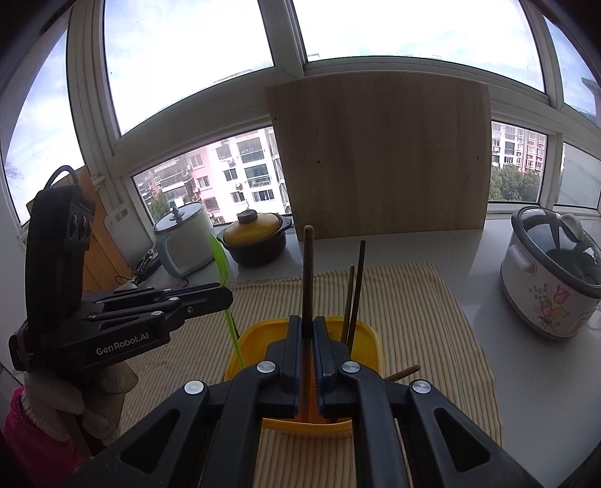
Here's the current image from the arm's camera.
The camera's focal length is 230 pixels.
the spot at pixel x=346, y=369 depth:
3.0 in.
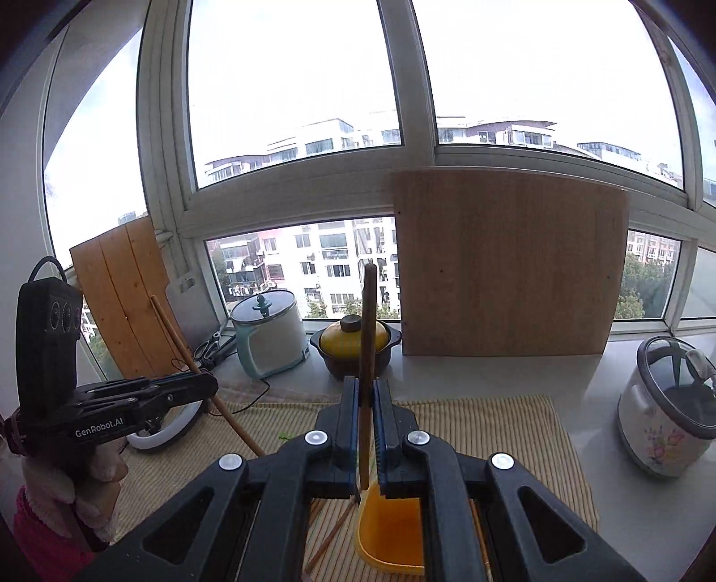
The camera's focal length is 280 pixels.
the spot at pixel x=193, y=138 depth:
22.4 in.
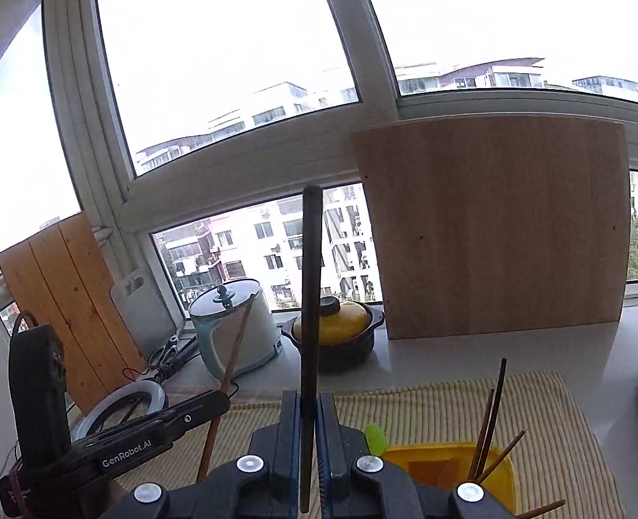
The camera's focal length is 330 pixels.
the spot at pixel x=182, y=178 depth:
27.2 in.
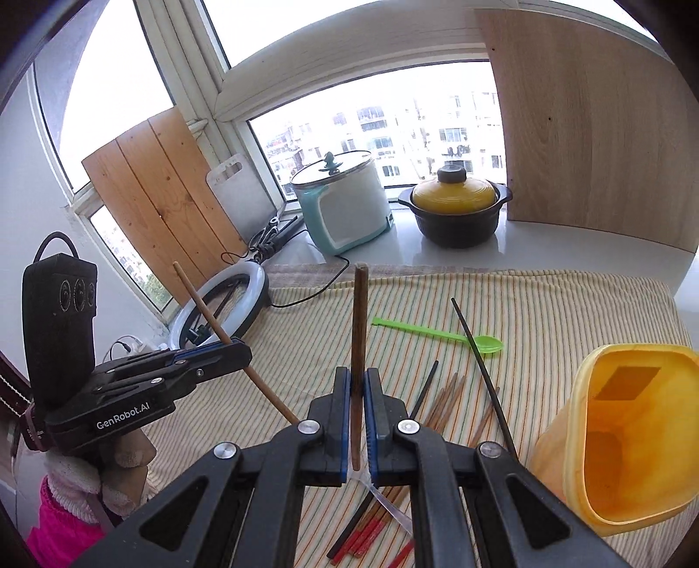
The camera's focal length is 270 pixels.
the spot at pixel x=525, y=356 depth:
10.1 in.
